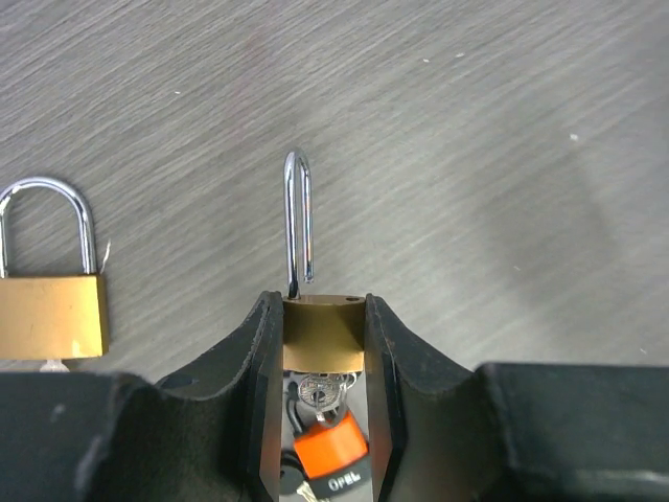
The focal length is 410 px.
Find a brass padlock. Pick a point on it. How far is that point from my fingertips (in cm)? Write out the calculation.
Where the fingertips would meet: at (326, 303), depth ≈ 14.9 cm
Brass padlock: at (52, 316), depth ≈ 24.4 cm
Ahead = object depth - fingertip depth = 24.4 - 14.9 = 9.5 cm
Right of the fingertips ≈ -16.6 cm
Down from the fingertips ≈ 2.0 cm
Total distance = √(ahead² + right² + down²) = √(9.5² + (-16.6)² + 2.0²) = 19.2 cm
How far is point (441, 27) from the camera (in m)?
0.250
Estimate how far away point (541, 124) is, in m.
0.260
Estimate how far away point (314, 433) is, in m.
0.262
